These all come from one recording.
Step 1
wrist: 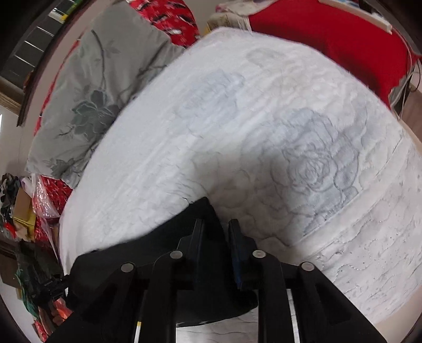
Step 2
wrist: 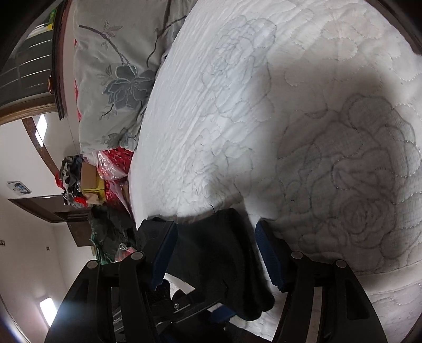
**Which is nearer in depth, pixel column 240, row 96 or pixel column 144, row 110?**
pixel column 240, row 96

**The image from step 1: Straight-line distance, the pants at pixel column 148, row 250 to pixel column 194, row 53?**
14.1 in

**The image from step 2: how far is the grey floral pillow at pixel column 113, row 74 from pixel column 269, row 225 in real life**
17.0 in

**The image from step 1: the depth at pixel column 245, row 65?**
6.7 in

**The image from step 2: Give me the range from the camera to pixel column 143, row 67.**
11.5 in

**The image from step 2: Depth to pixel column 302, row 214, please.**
3.3 in

